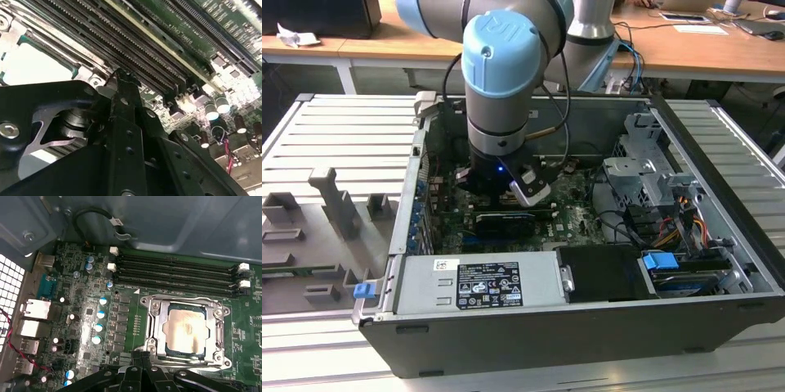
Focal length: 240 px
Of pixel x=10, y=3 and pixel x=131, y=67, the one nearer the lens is pixel x=10, y=3.
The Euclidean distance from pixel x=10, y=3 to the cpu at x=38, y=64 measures 1.6 inches.
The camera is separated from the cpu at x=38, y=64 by 6.0 inches.
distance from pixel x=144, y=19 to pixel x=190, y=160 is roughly 3.1 inches
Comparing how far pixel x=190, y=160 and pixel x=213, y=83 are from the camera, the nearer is pixel x=190, y=160.
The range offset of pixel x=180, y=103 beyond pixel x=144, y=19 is 0.8 inches.
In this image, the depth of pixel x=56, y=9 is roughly 5.2 inches.
